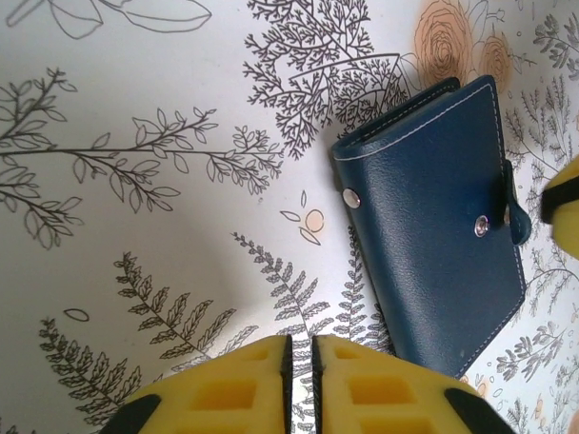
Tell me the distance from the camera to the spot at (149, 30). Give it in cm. Roughly 8.2 cm
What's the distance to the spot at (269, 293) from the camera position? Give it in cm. Roughly 11.0 cm
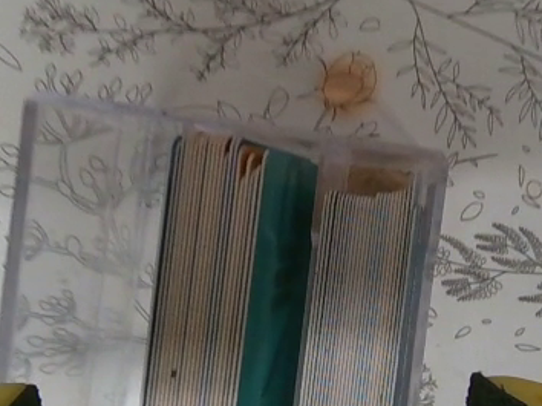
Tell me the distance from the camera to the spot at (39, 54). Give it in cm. Roughly 17.9 cm
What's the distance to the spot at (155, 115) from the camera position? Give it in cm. Roughly 18.5 cm
